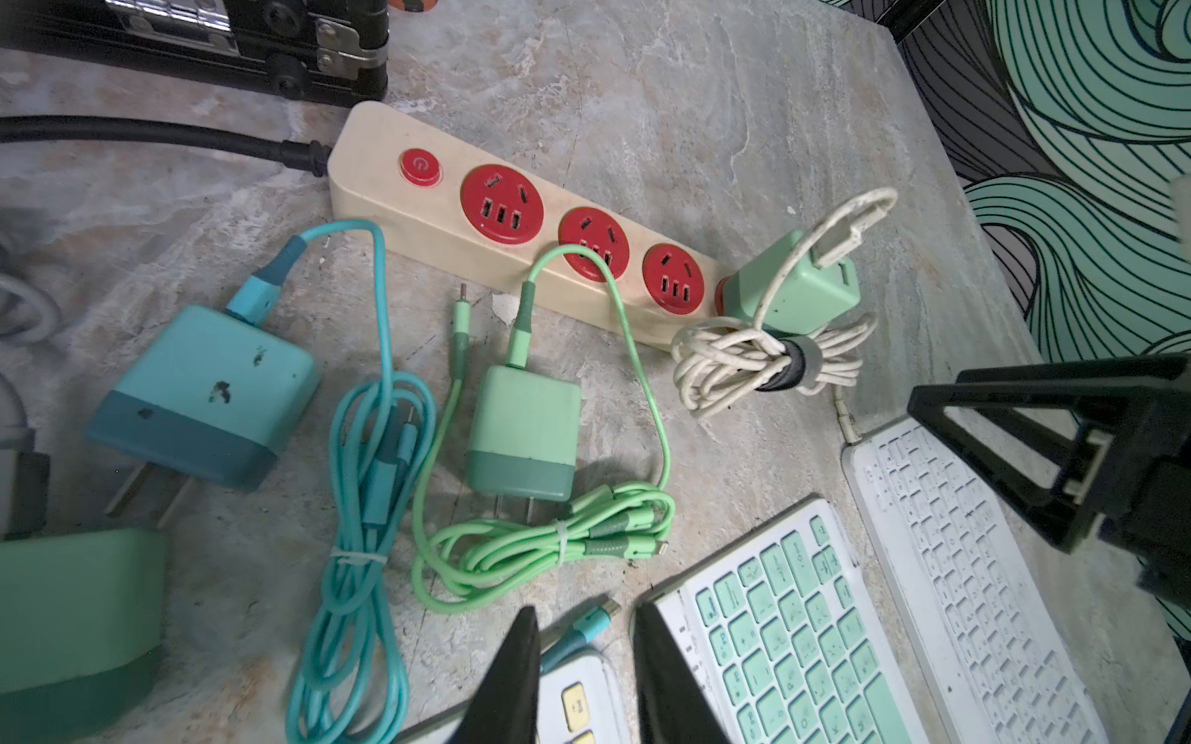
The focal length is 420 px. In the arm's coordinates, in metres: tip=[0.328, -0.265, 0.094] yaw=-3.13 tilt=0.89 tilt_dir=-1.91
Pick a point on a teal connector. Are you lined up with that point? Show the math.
Teal connector: at (254, 301)
Going straight down, the gripper lands at: (515, 588)
Offset right in the picture ≈ -0.098 m
Offset up in the picture ≈ 0.090 m
Picture right, in the arm's axes = (cos(yaw), sin(yaw)) = (cos(-3.13), sin(-3.13)) = (-1.000, -0.012)
Picture up, in the arm's axes = (-sin(yaw), cos(yaw)) = (0.012, -1.000)
Move = offset right × picture right + offset up × picture up = -0.098 × (-1.000, -0.012) + 0.090 × (0.012, -1.000) = (0.099, -0.089) m
New position = tip + move = (0.328, -0.265) + (0.099, -0.089) = (0.427, -0.354) m
Length of the move = √(0.099² + (-0.089)²) = 0.133 m
Lined up (within 0.02 m)? 0.133 ≥ 0.02, so no
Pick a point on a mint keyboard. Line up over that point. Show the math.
Mint keyboard: at (800, 677)
Going straight down, the gripper lands at: (515, 588)
Offset right in the picture ≈ 0.150 m
Offset up in the picture ≈ -0.045 m
Picture right, in the arm's axes = (cos(yaw), sin(yaw)) = (cos(-3.13), sin(-3.13)) = (-1.000, -0.012)
Picture up, in the arm's axes = (-sin(yaw), cos(yaw)) = (0.012, -1.000)
Move = offset right × picture right + offset up × picture up = 0.150 × (-1.000, -0.012) + (-0.045) × (0.012, -1.000) = (-0.151, 0.043) m
New position = tip + move = (0.328, -0.265) + (-0.151, 0.043) = (0.177, -0.222) m
Length of the move = √((-0.151)² + 0.043²) = 0.157 m
Already lined up (within 0.02 m)? 0.157 ≥ 0.02, so no
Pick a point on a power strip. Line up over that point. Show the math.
Power strip: at (469, 215)
Going straight down, the gripper lands at: (515, 588)
Offset right in the picture ≈ -0.031 m
Offset up in the picture ≈ 0.137 m
Picture right, in the arm's axes = (cos(yaw), sin(yaw)) = (cos(-3.13), sin(-3.13)) = (-1.000, -0.012)
Picture up, in the arm's axes = (-sin(yaw), cos(yaw)) = (0.012, -1.000)
Move = offset right × picture right + offset up × picture up = -0.031 × (-1.000, -0.012) + 0.137 × (0.012, -1.000) = (0.033, -0.137) m
New position = tip + move = (0.328, -0.265) + (0.033, -0.137) = (0.361, -0.402) m
Length of the move = √(0.033² + (-0.137)²) = 0.141 m
Already lined up (within 0.02 m)? 0.141 ≥ 0.02, so no
